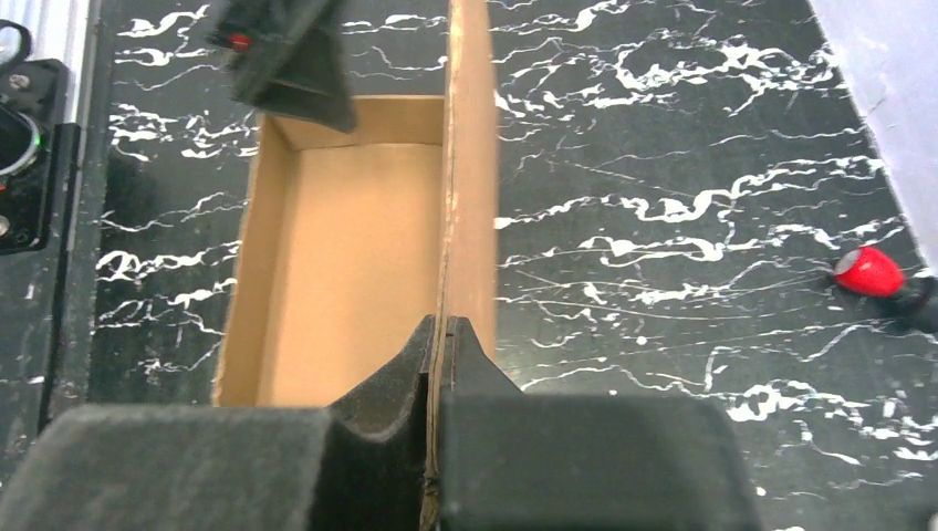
* **the box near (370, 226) range from camera (meters):** 0.410
* **sideways move to the box (meters; count left as positive):** 0.075
